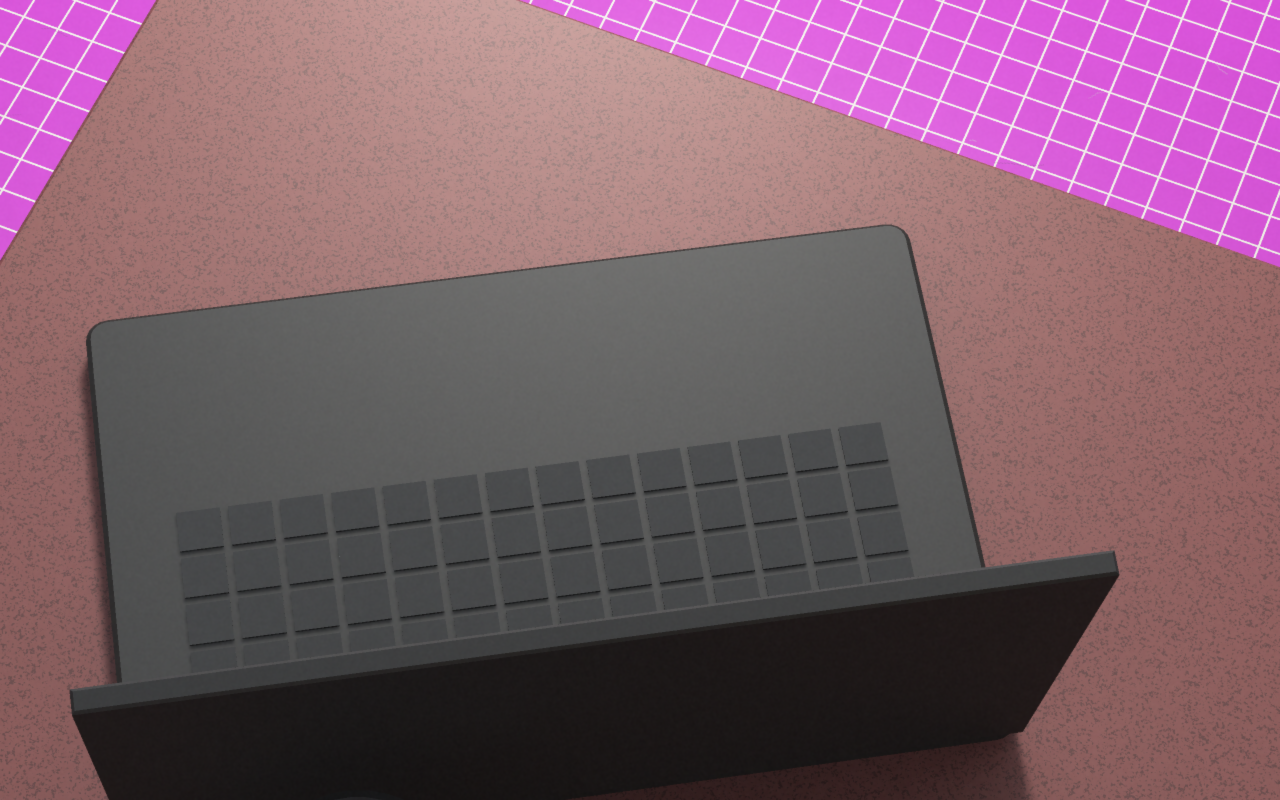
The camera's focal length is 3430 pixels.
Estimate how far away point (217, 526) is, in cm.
125.5
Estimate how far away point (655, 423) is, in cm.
128.1
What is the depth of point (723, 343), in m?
1.299
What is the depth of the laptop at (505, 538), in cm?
125.4
